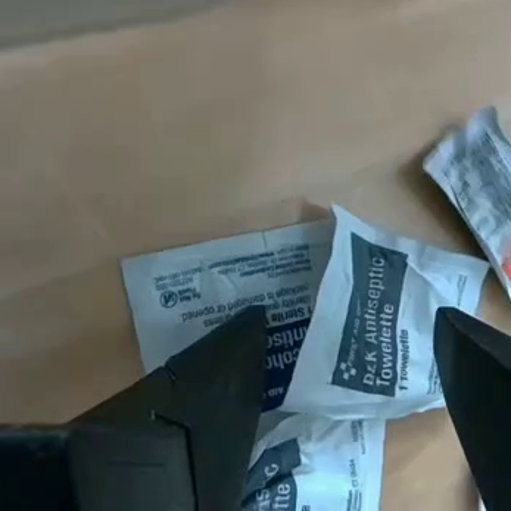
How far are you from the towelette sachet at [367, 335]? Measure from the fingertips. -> About 0.7 centimeters.
